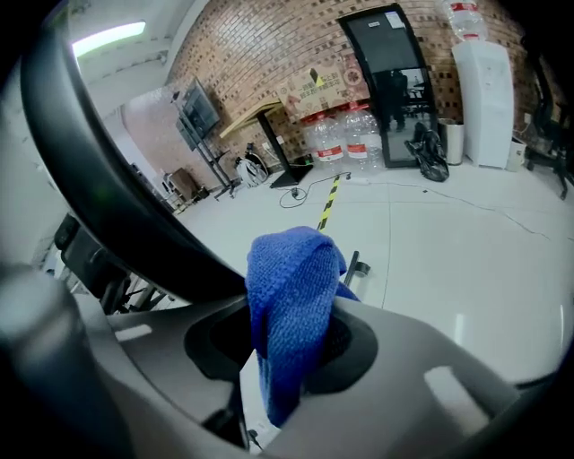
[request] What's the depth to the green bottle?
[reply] No green bottle in view, so I can't say.
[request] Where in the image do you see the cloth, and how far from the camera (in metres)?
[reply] [291, 305], 0.063 metres
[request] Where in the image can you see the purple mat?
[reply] This photo doesn't show any purple mat.
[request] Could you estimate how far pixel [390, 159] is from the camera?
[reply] approximately 0.729 metres
